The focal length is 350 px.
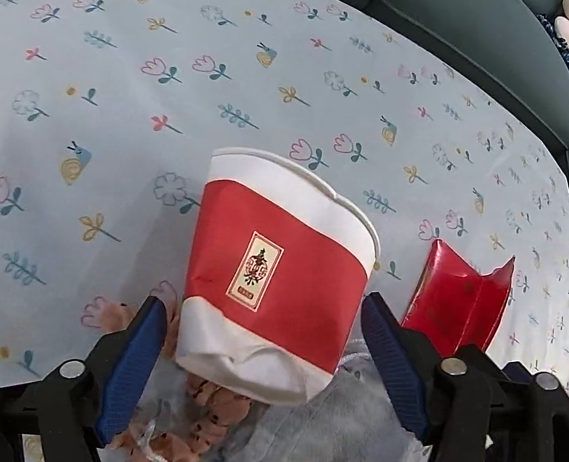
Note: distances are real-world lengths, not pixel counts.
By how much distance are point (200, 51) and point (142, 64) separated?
0.04 m

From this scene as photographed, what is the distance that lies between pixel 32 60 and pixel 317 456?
0.885ft

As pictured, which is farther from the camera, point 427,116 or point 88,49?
point 427,116

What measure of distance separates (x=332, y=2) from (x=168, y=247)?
9.77 inches

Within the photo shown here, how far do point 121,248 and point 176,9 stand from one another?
163 mm

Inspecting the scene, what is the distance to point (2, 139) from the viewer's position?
130 millimetres

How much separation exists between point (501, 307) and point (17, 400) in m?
0.22

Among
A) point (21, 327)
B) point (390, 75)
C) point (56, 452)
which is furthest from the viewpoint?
point (390, 75)

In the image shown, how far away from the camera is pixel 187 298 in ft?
0.35

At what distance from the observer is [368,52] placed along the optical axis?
247 mm

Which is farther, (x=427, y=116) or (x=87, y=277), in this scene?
(x=427, y=116)

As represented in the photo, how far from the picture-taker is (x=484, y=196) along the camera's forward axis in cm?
25.4

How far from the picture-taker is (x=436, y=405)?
0.07m

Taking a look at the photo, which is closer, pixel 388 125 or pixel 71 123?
pixel 71 123

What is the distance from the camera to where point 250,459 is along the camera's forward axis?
13.0 centimetres

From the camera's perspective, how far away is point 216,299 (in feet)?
0.37

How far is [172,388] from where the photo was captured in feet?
0.44

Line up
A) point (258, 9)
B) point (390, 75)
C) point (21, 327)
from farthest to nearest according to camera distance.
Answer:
point (390, 75) > point (258, 9) > point (21, 327)

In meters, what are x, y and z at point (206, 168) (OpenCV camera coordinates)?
(-0.040, -0.031, 0.171)

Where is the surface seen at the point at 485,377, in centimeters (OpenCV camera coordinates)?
(5.1, 3.8, 7.1)

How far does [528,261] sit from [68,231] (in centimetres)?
34.6

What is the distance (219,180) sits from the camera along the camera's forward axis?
0.13 meters

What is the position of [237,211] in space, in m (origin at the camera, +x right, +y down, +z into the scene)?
(-0.018, -0.008, 0.131)
